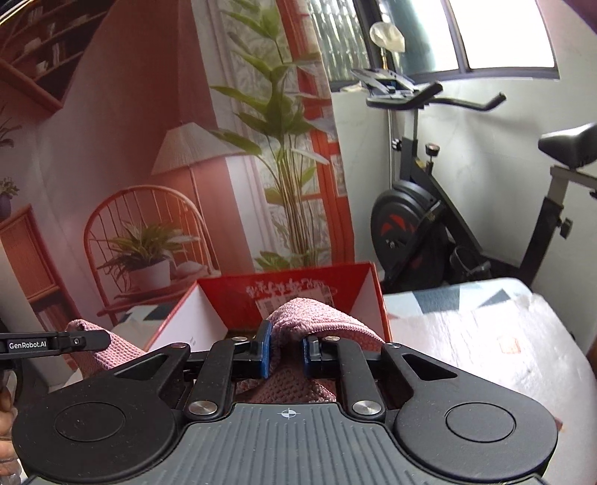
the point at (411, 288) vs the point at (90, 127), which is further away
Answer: point at (411, 288)
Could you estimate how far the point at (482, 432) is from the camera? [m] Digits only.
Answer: 0.040
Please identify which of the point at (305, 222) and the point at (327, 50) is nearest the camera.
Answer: point at (305, 222)
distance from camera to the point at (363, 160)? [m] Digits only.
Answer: 1.271
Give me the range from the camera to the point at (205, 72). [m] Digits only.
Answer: 0.658
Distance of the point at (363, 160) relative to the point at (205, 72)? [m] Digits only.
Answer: 0.874
